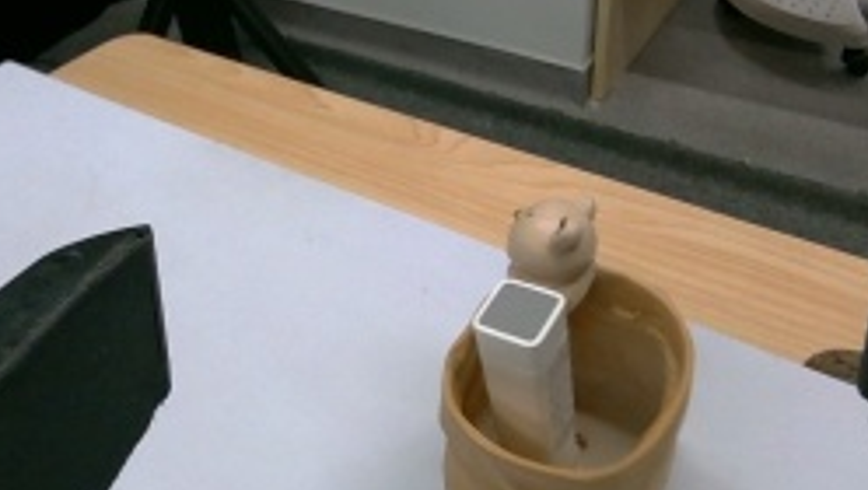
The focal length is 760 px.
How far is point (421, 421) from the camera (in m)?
0.290
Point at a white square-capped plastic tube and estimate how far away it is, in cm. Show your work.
Pixel: (523, 313)
Opposite edges: (485, 377), (568, 370)
Apparent size = sqrt((568 - 485)**2 + (377 - 370)**2) = 83 px
Actual size ~ 2.3 cm
Distance from the camera = focal length * actual size / apparent size = 760 * 2.3 / 83 = 21.1 cm
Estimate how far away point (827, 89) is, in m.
1.563
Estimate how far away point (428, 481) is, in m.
0.271
